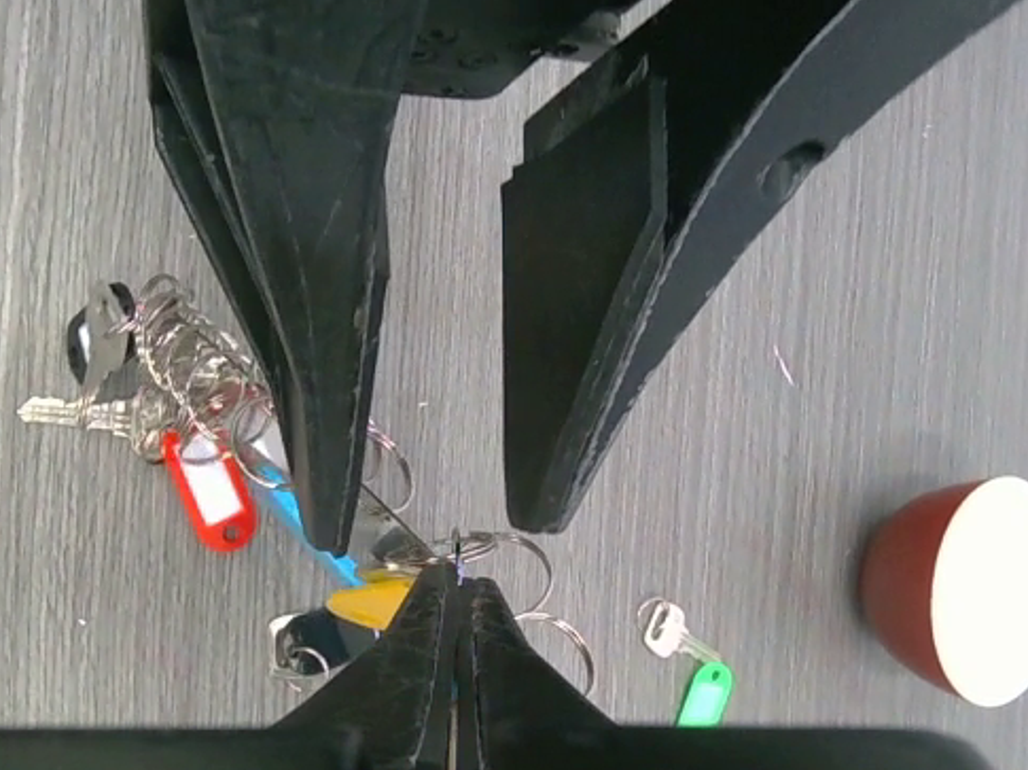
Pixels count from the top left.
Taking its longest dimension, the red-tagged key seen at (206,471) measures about 43 mm.
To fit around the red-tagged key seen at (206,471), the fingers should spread 21 mm.
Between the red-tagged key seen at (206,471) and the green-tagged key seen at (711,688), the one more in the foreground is the red-tagged key.
